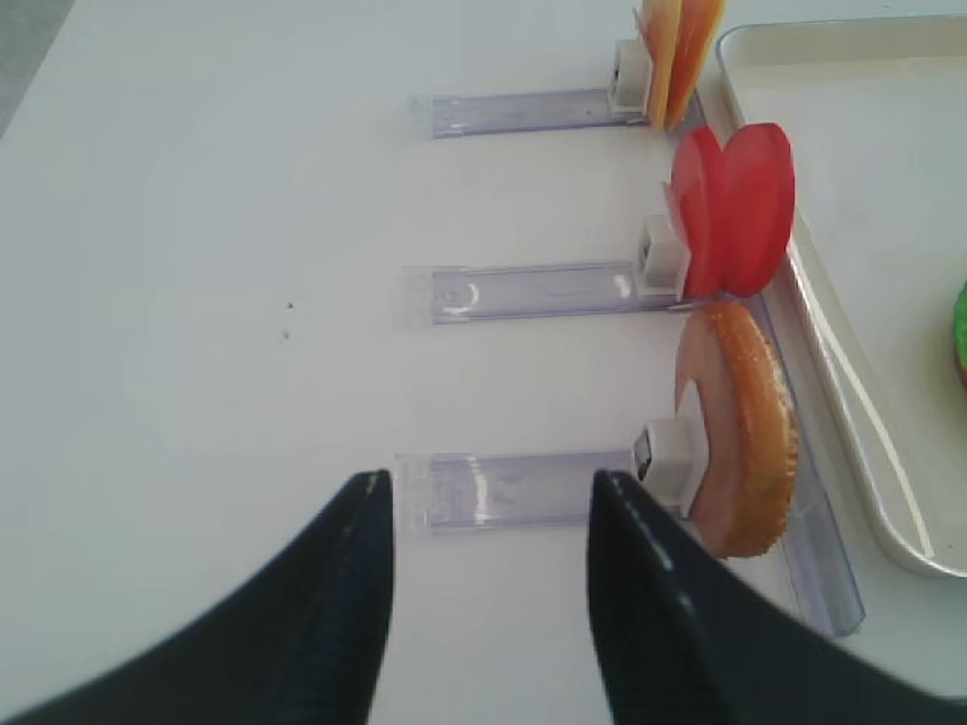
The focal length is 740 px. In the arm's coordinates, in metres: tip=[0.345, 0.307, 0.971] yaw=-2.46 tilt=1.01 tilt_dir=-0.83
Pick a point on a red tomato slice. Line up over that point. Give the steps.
Red tomato slice: pixel (760, 177)
Going straight down, the gripper lands at: (532, 713)
Error right in the picture ≈ 0.116 m
Error up in the picture ≈ 0.205 m
Picture right, in the arm's axes = (cos(yaw), sin(yaw)) = (cos(-2.46), sin(-2.46)) = (-0.777, -0.630)
Picture up, in the arm's axes = (-sin(yaw), cos(yaw)) = (0.630, -0.777)
Move = error right × picture right + error up × picture up = 0.116 × (-0.777, -0.630) + 0.205 × (0.630, -0.777) = (0.039, -0.232) m
New position = tip + move = (0.345, 0.307) + (0.039, -0.232) = (0.384, 0.075) m
Length of the move = √(0.039² + (-0.232)²) = 0.235 m
Lined up already (within 0.02 m)? 0.235 ≥ 0.02, so no
